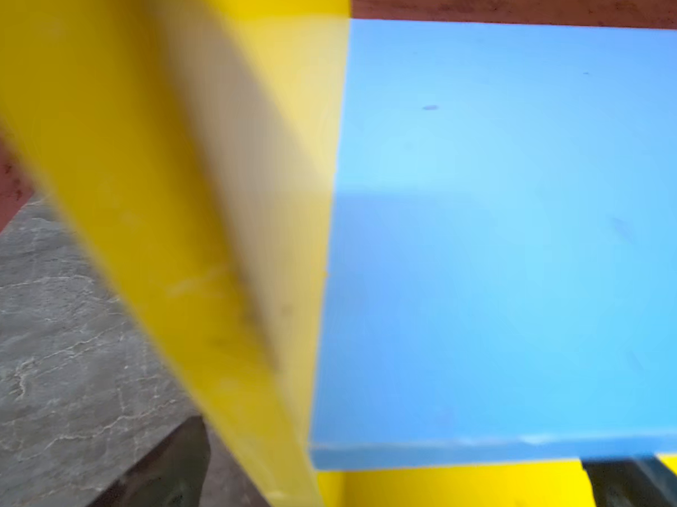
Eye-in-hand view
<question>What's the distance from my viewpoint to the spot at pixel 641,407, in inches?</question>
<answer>3 inches</answer>
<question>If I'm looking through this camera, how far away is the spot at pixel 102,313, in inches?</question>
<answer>11 inches</answer>
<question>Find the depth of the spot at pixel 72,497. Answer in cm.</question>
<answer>21 centimeters</answer>
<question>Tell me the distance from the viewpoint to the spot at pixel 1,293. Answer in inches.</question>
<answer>11 inches</answer>
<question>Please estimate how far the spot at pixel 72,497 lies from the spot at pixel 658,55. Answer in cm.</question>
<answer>35 centimeters</answer>
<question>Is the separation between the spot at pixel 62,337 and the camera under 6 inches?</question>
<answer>No</answer>
